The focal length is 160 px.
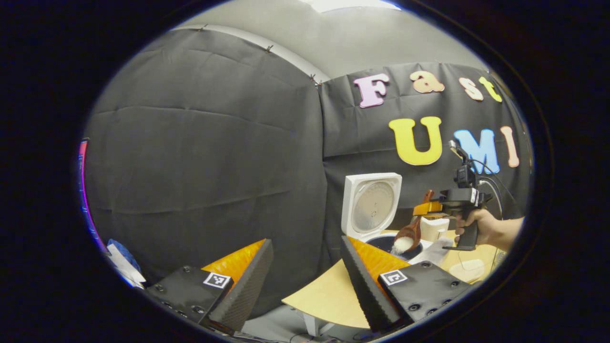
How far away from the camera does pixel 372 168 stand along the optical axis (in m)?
0.954

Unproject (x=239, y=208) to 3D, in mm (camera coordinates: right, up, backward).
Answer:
(-289, -178, -613)

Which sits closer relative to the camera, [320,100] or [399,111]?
[399,111]

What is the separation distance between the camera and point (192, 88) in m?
0.411

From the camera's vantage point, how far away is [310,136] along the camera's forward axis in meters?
1.090

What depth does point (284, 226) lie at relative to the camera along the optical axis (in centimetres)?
81.4

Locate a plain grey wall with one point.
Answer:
[343,38]

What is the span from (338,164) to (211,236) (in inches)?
38.15

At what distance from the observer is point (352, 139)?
104.4cm

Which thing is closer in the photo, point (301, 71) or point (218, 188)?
point (218, 188)

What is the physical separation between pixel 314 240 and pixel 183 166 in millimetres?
985

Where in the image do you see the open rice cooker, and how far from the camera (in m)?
[381,240], 0.504 m

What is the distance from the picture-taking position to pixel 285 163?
0.868 m

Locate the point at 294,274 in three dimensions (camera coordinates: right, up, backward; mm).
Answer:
(-73, -788, -826)

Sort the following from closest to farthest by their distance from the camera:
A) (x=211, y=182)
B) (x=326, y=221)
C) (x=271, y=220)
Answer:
(x=211, y=182) → (x=271, y=220) → (x=326, y=221)

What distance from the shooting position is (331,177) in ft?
3.749

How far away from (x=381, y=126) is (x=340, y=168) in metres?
0.457

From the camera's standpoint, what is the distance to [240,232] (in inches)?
23.43

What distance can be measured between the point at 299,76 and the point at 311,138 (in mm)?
640
